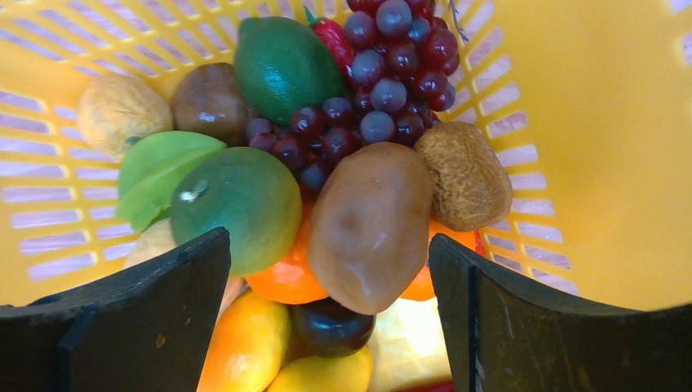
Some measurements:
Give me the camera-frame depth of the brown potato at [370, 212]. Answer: The camera is 169 millimeters from the brown potato at [370, 212].
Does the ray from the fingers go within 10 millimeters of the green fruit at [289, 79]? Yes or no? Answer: no
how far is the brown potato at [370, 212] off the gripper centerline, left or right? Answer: Close to 20 millimeters right.
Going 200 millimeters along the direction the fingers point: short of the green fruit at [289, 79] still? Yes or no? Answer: no
